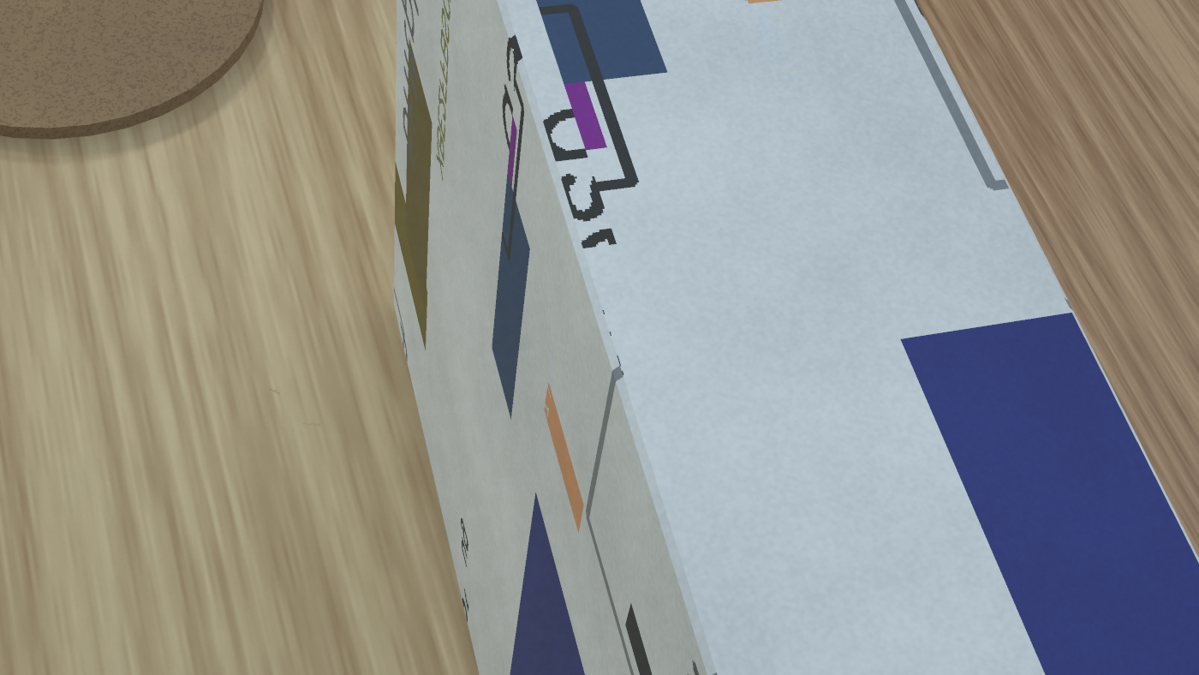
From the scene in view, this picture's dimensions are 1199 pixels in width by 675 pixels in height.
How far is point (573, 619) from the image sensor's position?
23.8 centimetres

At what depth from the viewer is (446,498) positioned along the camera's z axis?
1.157 feet

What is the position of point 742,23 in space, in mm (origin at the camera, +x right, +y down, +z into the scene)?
(19, -42, 228)

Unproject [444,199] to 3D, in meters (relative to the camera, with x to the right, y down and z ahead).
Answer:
(-0.027, -0.024, 0.296)

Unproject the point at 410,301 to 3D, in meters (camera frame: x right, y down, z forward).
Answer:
(-0.040, -0.008, 0.363)

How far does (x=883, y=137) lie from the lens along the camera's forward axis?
0.717ft

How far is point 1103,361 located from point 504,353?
1.13 m

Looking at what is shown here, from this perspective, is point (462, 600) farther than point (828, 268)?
Yes

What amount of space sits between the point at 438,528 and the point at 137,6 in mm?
169

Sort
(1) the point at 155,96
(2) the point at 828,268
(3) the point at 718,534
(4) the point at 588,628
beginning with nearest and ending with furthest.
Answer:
(3) the point at 718,534 < (2) the point at 828,268 < (4) the point at 588,628 < (1) the point at 155,96

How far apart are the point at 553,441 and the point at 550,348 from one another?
0.048 ft

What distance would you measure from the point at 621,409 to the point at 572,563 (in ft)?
0.15

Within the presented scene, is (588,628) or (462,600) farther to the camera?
(462,600)

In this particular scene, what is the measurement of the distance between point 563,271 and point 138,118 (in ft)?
0.78

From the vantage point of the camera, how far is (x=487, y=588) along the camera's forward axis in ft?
1.03

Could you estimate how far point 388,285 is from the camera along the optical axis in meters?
0.40

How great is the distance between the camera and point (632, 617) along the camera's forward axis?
202mm

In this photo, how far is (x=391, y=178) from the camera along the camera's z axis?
41.8 cm

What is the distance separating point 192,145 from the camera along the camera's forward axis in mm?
417

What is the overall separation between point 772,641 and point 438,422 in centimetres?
18.1

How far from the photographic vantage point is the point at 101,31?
43.1cm

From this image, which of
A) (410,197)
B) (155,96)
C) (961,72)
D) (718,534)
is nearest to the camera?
(718,534)

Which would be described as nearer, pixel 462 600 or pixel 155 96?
pixel 462 600
